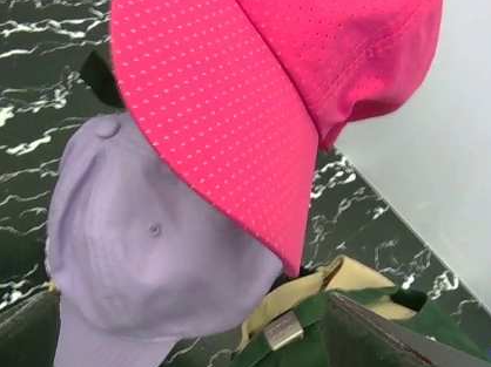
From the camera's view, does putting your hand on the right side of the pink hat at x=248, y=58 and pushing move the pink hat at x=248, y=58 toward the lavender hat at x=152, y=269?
yes
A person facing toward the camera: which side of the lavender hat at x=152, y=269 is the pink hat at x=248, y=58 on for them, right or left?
left
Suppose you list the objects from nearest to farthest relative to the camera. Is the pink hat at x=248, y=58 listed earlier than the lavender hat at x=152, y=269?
yes
